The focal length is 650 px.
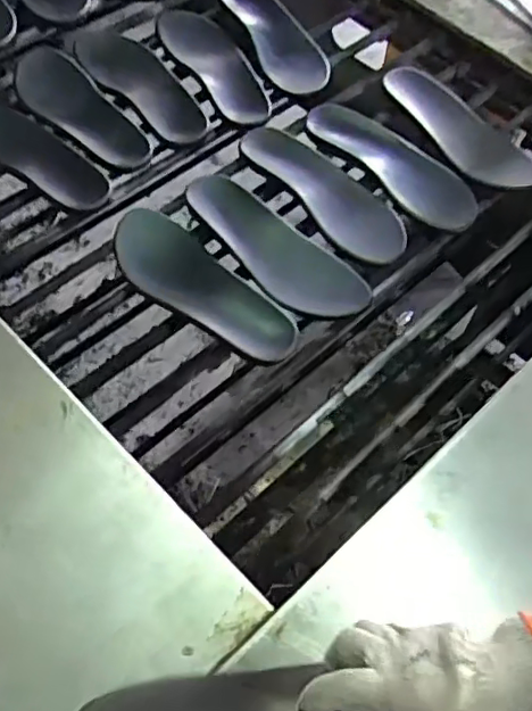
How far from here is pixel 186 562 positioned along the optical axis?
57.5 centimetres

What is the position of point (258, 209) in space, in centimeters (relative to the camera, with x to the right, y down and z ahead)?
(-0.8, -17.1, 80.7)

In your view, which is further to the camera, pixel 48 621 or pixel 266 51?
pixel 266 51

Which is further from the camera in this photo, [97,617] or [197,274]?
[197,274]

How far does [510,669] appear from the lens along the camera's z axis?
39.6cm

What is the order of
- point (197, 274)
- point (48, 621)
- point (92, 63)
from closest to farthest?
point (48, 621), point (197, 274), point (92, 63)

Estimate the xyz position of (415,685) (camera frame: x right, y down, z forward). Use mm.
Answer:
(96, 213, 398)

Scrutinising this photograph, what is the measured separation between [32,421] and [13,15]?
0.683 meters

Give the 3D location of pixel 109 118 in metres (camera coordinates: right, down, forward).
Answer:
(-0.201, -0.301, 0.887)

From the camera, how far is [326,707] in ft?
1.341

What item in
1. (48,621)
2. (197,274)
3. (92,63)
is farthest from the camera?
(92,63)

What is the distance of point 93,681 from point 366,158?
26.49 inches

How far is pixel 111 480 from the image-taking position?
61.4 centimetres

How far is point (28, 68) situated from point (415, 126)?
1.725 feet

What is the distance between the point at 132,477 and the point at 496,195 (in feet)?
1.911

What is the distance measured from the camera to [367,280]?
2.533 ft

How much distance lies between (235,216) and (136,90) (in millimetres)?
252

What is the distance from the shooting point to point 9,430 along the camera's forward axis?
63.1 cm

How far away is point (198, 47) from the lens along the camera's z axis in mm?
941

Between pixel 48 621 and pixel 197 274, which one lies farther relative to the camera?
pixel 197 274

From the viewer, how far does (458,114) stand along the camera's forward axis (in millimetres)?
884

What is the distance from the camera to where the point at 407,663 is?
40.7 cm

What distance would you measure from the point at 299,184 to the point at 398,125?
0.171 m
